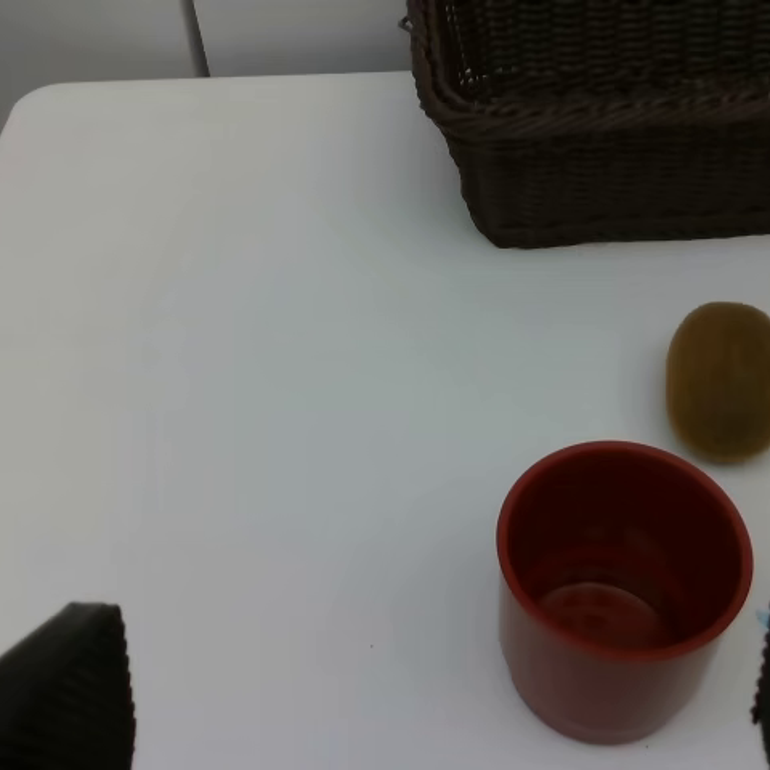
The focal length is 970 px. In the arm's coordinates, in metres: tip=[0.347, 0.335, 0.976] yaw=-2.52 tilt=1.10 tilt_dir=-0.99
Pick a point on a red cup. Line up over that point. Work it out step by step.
Red cup: at (626, 595)
Spot straight below the gripper: below the picture
Gap right in the picture ≈ 0.100 m
Gap up in the picture ≈ 0.134 m
Picture right, in the arm's axes = (cos(yaw), sin(yaw)) = (cos(-2.52), sin(-2.52)) = (-0.813, -0.582)
Picture up, in the arm's axes = (-sin(yaw), cos(yaw)) = (0.582, -0.813)
Move = gap right · picture right + gap up · picture up = 0.100 · (-0.813, -0.582) + 0.134 · (0.582, -0.813) = (-0.003, -0.167) m
Goal = tip + move = (0.347, 0.335) + (-0.003, -0.167) = (0.344, 0.168) m
Distance to move = √((-0.003)² + (-0.167)²) = 0.167 m
Lined up before the move (within 0.02 m)? 0.167 ≥ 0.02, so no
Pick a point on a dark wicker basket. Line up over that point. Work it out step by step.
Dark wicker basket: at (666, 145)
Spot straight below the gripper: below the picture
Gap right in the picture ≈ 0.133 m
Gap up in the picture ≈ 0.340 m
Picture right, in the arm's axes = (cos(yaw), sin(yaw)) = (cos(-2.52), sin(-2.52)) = (-0.813, -0.582)
Picture up, in the arm's axes = (-sin(yaw), cos(yaw)) = (0.582, -0.813)
Move = gap right · picture right + gap up · picture up = 0.133 · (-0.813, -0.582) + 0.340 · (0.582, -0.813) = (0.090, -0.354) m
Goal = tip + move = (0.347, 0.335) + (0.090, -0.354) = (0.437, -0.019) m
Distance to move = √(0.090² + (-0.354)²) = 0.365 m
Lined up before the move (within 0.02 m)? 0.365 ≥ 0.02, so no
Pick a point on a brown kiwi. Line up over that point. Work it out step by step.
Brown kiwi: at (729, 384)
Spot straight below the gripper: below the picture
Gap right in the picture ≈ 0.153 m
Gap up in the picture ≈ 0.225 m
Picture right, in the arm's axes = (cos(yaw), sin(yaw)) = (cos(-2.52), sin(-2.52)) = (-0.813, -0.582)
Picture up, in the arm's axes = (-sin(yaw), cos(yaw)) = (0.582, -0.813)
Move = gap right · picture right + gap up · picture up = 0.153 · (-0.813, -0.582) + 0.225 · (0.582, -0.813) = (0.007, -0.272) m
Goal = tip + move = (0.347, 0.335) + (0.007, -0.272) = (0.354, 0.063) m
Distance to move = √(0.007² + (-0.272)²) = 0.272 m
Lined up before the move (within 0.02 m)? 0.272 ≥ 0.02, so no
